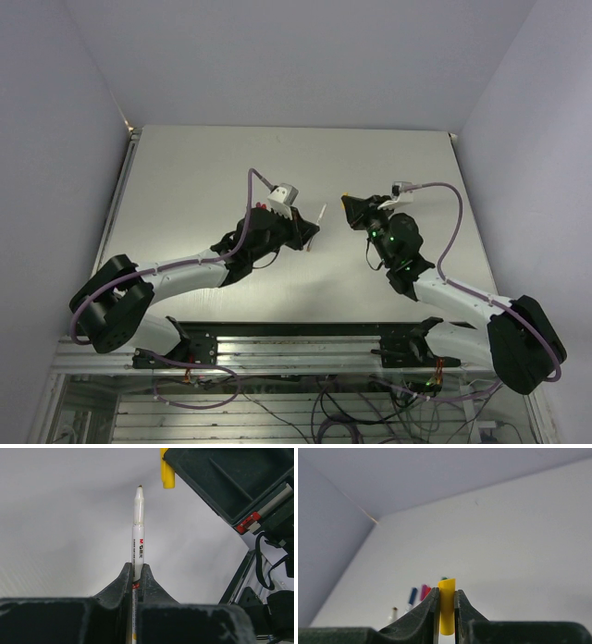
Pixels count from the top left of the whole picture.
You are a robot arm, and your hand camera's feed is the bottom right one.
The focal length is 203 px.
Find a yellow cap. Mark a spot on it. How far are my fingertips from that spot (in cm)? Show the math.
Where the fingertips would meet: pixel (452, 591), depth: about 14.9 cm
Yellow cap: pixel (446, 613), depth: about 14.7 cm
Ahead = object depth - fingertip depth = 14.7 - 14.9 = -0.2 cm
Right of the fingertips: about -0.4 cm
Down from the fingertips: about 1.6 cm
Straight-line distance = sqrt(ahead^2 + right^2 + down^2) = sqrt((-0.2)^2 + (-0.4)^2 + 1.6^2) = 1.7 cm
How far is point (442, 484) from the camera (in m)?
0.62
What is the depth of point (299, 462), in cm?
66.7
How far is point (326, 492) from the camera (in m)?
0.73
